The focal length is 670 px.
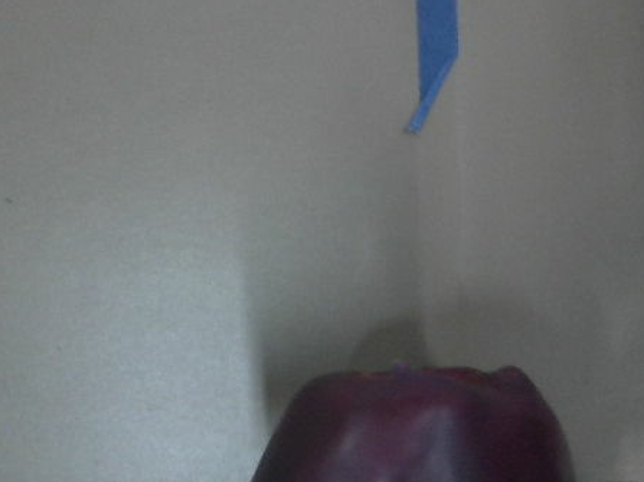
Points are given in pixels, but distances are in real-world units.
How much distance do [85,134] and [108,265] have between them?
35 mm

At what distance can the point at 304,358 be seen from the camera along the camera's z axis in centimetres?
17.5

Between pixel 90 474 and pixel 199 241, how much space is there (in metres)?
0.072

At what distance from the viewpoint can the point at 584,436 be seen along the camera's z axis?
16.9 cm

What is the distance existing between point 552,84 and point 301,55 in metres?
0.063

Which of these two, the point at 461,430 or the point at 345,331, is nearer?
the point at 461,430

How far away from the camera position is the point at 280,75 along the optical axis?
0.172m

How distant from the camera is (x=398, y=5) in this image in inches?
6.61

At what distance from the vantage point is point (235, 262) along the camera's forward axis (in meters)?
0.176

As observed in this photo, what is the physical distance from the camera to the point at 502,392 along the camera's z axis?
137mm

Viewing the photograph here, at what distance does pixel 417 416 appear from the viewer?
127mm

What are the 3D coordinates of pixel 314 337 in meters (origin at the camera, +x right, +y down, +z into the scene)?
(-0.002, 0.025, 0.175)

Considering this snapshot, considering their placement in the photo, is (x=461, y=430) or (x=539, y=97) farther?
(x=539, y=97)

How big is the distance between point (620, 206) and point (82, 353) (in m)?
0.145

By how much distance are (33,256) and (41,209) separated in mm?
13

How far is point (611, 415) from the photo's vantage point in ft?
0.550

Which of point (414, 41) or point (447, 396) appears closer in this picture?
point (447, 396)

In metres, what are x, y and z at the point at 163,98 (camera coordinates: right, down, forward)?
(-0.041, -0.037, 0.175)

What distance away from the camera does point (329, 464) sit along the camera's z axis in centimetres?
12.9

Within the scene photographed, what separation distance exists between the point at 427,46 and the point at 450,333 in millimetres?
73

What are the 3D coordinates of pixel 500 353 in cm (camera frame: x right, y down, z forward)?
(4.6, 2.9, 17.0)
